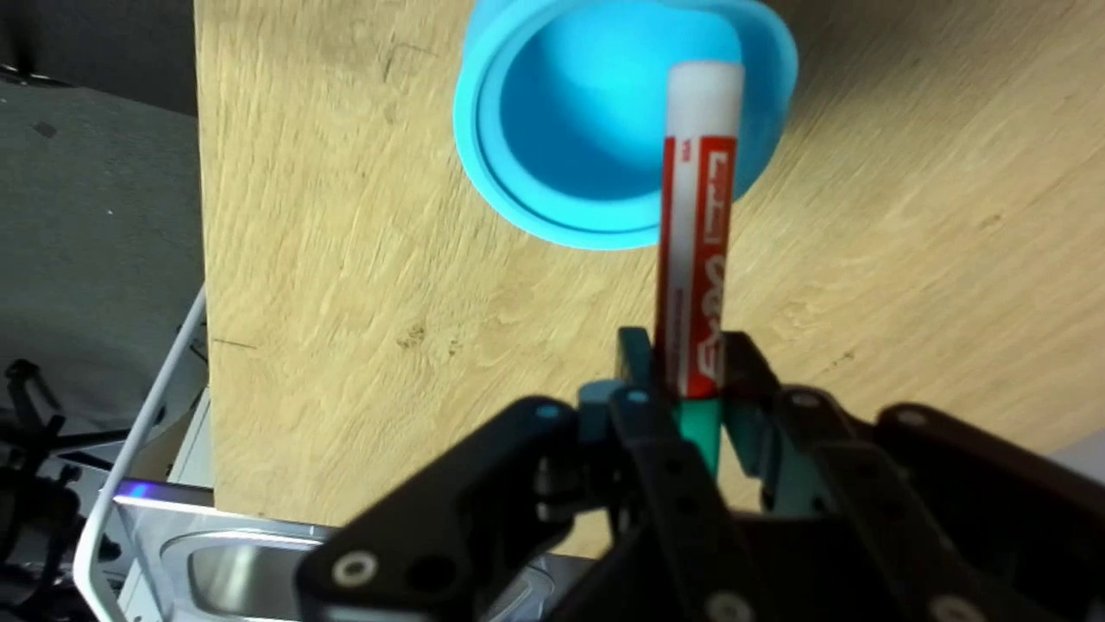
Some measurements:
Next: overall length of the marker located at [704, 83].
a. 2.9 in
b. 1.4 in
a
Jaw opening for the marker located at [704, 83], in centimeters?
1.5 cm
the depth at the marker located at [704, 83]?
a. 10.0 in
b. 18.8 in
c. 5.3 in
c
